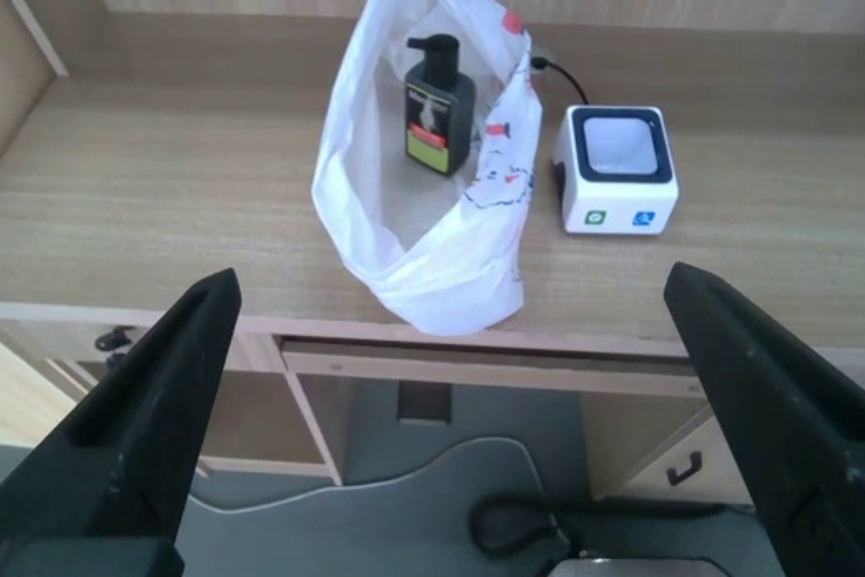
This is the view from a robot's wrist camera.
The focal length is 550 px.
[request] Please, the length of the small dark bottle? Round it.
[reply] 5 inches
[request] The bag or the small dark bottle, which one's closer?
[reply] the bag
[request] Is the small dark bottle's width bigger than 1 inch? True or false?
[reply] true
